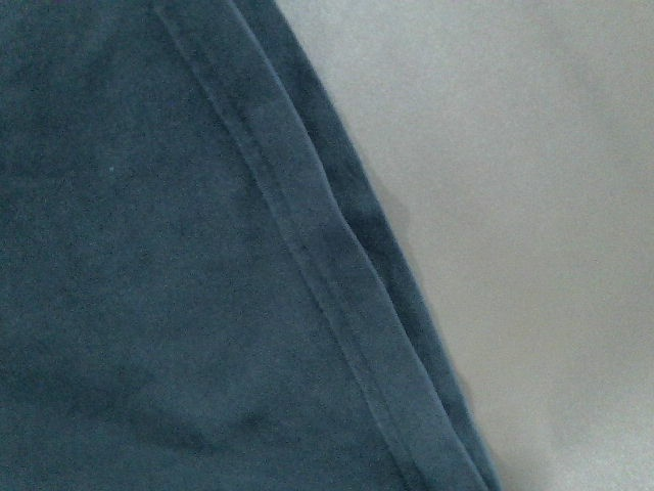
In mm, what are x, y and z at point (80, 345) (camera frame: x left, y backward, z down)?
(79, -151, 32)

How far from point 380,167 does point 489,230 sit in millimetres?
39

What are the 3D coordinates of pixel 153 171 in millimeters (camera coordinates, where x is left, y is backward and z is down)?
(55, -148, -23)

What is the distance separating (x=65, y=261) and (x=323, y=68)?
102mm

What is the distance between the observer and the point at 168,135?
0.146 meters

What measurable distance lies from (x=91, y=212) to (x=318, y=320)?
0.080m

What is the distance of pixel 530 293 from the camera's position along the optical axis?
0.148 m

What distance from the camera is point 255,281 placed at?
150 millimetres

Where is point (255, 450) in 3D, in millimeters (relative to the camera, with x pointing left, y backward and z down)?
(23, -150, 65)

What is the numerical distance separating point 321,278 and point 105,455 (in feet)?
0.287

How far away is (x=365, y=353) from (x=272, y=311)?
32 millimetres

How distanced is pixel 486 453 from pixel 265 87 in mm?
134

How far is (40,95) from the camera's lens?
0.484 feet

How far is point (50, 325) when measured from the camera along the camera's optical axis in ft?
0.497

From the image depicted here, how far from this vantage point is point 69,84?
147mm

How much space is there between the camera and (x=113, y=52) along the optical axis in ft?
0.474

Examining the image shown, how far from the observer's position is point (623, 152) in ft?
0.472

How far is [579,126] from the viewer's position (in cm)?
14.4
